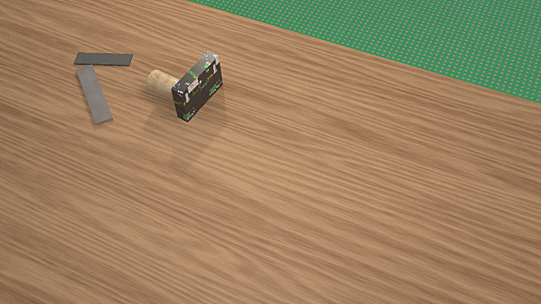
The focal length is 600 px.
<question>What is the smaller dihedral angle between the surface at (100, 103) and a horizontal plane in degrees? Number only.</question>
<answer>0</answer>
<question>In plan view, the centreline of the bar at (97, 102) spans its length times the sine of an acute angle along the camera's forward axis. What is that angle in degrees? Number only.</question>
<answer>66</answer>
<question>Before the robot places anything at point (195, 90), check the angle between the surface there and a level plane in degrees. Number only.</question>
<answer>90</answer>
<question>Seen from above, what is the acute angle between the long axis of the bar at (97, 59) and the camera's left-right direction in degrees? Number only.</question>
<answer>5</answer>
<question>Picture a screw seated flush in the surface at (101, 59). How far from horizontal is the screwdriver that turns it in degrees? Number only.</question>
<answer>89</answer>
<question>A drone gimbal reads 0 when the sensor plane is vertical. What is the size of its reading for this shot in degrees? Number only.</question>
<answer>52</answer>
